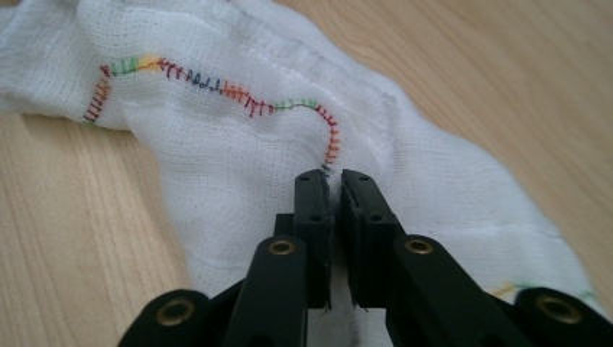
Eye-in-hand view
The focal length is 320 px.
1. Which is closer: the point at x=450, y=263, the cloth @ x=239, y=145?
the point at x=450, y=263
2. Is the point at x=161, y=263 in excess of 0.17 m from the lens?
no
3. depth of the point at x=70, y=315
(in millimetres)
105 mm
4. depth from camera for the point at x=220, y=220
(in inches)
3.7 in
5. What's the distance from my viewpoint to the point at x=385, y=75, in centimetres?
16.1 cm
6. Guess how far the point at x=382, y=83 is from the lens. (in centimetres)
15.1 cm
